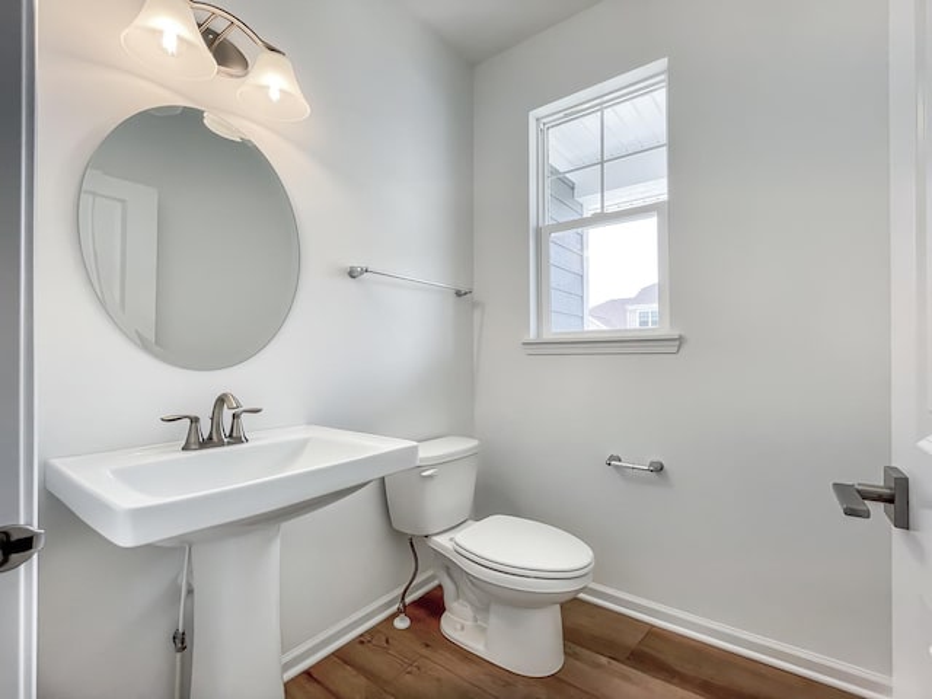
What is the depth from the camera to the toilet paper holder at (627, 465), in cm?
177.5
